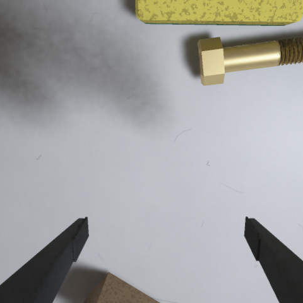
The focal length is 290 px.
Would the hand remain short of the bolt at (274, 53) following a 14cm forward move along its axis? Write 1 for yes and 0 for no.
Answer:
0
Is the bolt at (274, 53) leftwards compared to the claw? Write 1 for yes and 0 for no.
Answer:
0
